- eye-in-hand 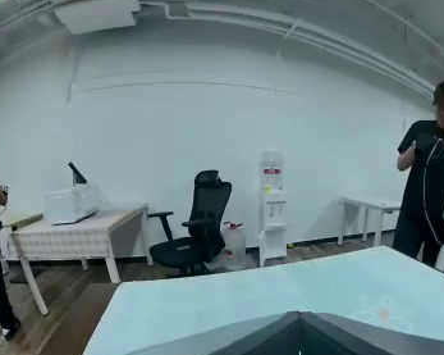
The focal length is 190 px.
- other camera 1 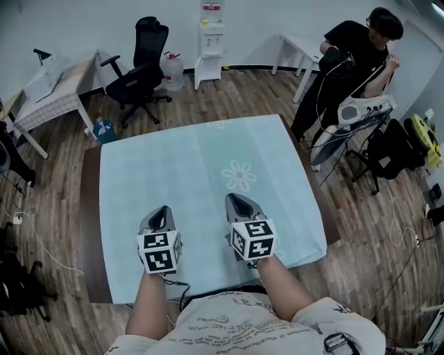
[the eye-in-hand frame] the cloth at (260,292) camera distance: 0.5 m
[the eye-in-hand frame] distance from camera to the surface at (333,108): 2.4 m
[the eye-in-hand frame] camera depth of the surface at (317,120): 2.4 m
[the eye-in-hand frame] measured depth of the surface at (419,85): 2.0 m
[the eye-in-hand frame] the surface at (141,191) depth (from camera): 2.3 m
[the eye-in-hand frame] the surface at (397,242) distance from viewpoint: 0.8 m
